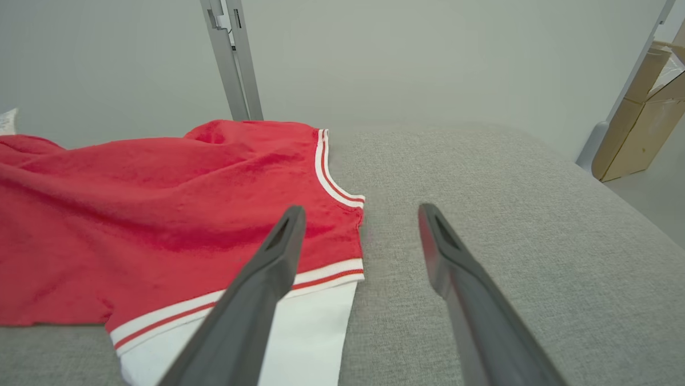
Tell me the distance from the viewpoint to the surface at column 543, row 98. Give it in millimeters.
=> 727 mm
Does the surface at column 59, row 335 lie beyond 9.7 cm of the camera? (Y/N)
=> Y
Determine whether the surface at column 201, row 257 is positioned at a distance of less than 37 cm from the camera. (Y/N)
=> Y
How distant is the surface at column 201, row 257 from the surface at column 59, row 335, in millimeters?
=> 97 mm
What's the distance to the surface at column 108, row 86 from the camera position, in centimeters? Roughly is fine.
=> 64 cm
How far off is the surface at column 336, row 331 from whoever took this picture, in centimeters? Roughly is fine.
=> 18 cm
